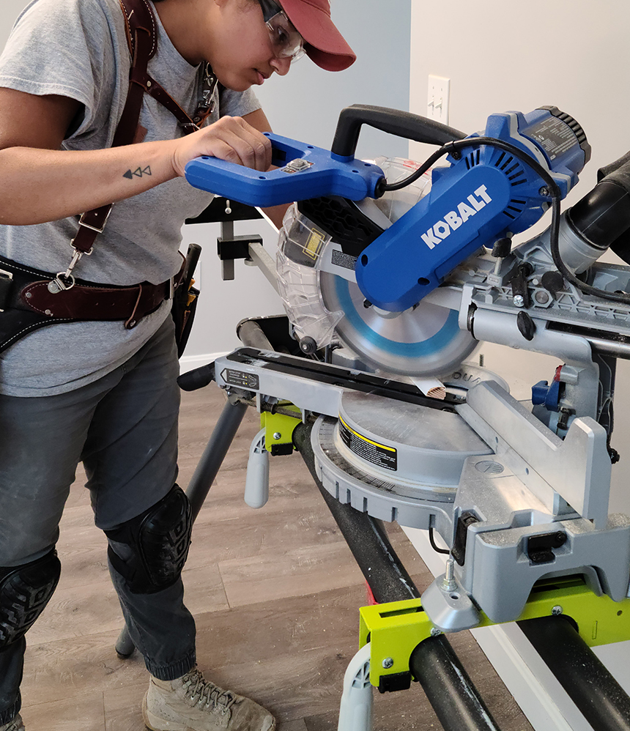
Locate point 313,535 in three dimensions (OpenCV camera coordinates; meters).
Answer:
(-0.01, 0.48, 2.33)

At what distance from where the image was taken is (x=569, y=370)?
2.86 ft

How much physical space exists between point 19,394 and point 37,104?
1.48ft

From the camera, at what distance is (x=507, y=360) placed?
68.2 inches

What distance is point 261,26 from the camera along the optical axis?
107 centimetres

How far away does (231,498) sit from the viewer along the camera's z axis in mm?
2532

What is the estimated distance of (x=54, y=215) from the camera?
961 mm

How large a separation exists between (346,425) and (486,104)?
0.92 m

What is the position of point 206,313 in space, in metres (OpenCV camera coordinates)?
(-0.46, -0.22, 3.47)

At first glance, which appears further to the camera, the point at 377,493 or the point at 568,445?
the point at 377,493

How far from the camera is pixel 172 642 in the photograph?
161 centimetres

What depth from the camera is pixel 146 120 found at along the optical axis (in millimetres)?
1139

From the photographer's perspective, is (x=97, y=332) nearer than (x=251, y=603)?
Yes

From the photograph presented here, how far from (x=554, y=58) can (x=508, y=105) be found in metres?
0.18

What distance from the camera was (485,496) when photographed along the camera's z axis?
0.84 metres

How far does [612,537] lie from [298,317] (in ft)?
1.98

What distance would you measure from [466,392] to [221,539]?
53.5 inches

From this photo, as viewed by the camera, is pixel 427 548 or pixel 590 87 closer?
pixel 590 87

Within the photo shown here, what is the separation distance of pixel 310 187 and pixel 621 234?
344 millimetres

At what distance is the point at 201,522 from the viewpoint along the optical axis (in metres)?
2.39

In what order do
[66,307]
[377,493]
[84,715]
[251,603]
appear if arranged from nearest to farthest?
1. [377,493]
2. [66,307]
3. [84,715]
4. [251,603]

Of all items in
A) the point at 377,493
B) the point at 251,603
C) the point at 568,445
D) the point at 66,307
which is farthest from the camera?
the point at 251,603

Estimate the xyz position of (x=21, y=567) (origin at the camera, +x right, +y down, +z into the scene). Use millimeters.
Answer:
(-471, 323, 1321)
